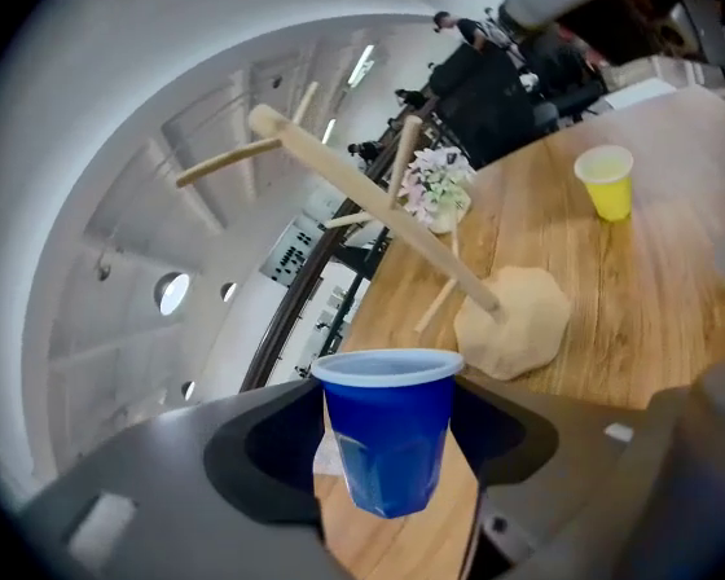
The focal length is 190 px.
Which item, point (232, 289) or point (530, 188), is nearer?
point (530, 188)

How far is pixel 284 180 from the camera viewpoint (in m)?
6.020

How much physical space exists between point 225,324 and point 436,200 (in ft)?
21.571

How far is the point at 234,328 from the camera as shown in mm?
5362

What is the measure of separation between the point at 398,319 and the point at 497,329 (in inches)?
9.71

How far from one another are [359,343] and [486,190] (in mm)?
526

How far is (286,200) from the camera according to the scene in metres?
6.164

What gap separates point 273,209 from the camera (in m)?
5.954

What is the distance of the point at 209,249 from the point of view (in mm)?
4815

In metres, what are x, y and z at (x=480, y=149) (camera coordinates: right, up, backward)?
(0.652, 0.803, -0.830)

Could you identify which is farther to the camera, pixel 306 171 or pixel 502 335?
pixel 306 171

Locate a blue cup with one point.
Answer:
(389, 429)

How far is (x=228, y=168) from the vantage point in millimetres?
3522

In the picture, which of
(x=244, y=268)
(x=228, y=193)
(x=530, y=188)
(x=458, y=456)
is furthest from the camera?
(x=244, y=268)

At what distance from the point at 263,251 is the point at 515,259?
6660mm

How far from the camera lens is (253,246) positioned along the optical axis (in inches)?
224.16

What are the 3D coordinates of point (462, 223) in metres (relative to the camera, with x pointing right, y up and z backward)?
(0.233, 0.158, -0.406)

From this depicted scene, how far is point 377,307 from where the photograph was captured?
56.1 cm
